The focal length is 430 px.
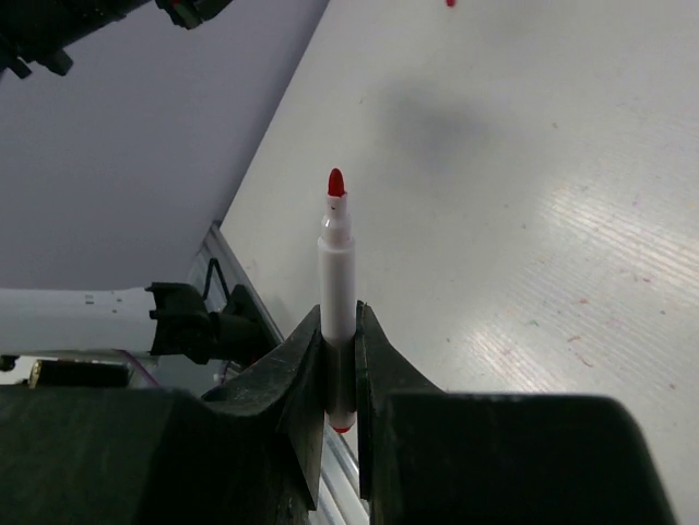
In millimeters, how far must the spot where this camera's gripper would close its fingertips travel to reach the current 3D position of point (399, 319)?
286

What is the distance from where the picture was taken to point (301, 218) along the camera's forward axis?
599mm

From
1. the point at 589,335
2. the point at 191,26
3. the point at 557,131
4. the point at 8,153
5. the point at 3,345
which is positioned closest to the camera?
the point at 589,335

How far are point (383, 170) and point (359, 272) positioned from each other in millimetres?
122

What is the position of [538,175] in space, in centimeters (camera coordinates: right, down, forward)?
(15.0, -7.0, 35.4)

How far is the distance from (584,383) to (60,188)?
740mm

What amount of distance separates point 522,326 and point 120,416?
1.109ft

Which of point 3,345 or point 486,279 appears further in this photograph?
point 3,345

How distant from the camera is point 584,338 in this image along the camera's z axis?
0.300m

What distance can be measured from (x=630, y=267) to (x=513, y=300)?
0.283ft

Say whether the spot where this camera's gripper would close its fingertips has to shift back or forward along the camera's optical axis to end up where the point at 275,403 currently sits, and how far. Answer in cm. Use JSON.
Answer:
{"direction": "back", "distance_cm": 8.2}

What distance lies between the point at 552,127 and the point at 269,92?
53.0 centimetres

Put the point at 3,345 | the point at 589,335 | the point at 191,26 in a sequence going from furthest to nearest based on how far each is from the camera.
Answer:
the point at 3,345 > the point at 191,26 > the point at 589,335

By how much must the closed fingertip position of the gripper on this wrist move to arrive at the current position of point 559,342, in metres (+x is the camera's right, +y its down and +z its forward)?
(0.153, 0.042, 0.162)

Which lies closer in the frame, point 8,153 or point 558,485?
point 558,485

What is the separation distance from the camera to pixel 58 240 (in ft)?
2.263

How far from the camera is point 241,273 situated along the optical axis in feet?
2.246

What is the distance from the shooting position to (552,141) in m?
0.351

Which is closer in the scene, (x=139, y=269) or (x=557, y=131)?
(x=557, y=131)

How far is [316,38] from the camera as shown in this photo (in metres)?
0.689

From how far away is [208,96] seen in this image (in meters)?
0.696

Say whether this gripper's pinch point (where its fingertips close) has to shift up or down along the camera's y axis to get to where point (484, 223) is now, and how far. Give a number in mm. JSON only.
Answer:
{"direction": "up", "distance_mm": 51}

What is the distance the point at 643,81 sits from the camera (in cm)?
31.0

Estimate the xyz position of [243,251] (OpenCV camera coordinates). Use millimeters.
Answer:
(-190, -16, 707)

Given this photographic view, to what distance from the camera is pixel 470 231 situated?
0.391 metres

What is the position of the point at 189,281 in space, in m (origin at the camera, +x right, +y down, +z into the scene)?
(-0.326, 0.041, 0.826)

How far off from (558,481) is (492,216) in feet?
1.206
